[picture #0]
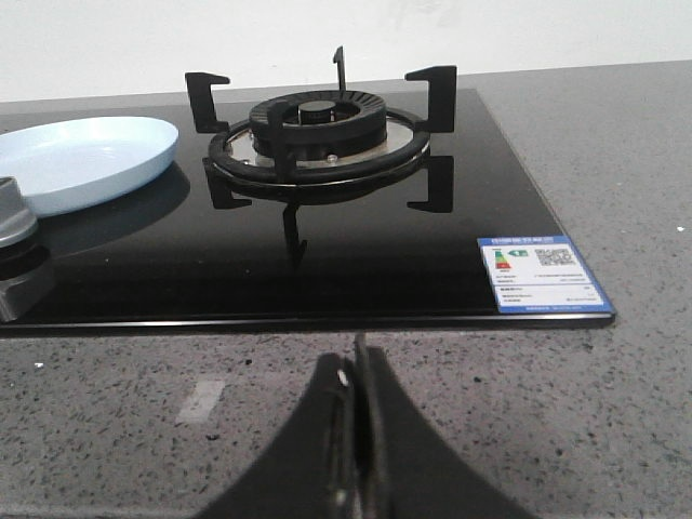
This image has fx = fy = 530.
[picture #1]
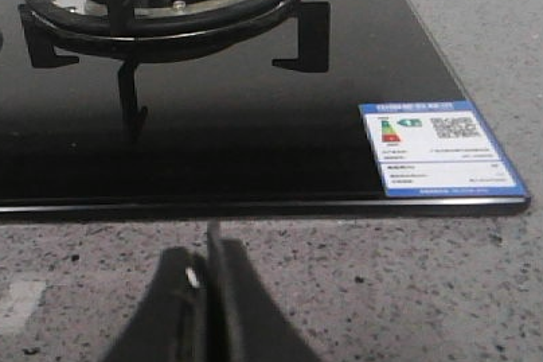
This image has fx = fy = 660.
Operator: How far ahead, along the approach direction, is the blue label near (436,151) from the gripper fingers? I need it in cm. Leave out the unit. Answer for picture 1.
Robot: 13.4
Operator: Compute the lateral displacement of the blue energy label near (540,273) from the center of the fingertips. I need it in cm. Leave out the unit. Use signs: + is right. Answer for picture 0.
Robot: +9.0
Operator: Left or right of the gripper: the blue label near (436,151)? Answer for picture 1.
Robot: right
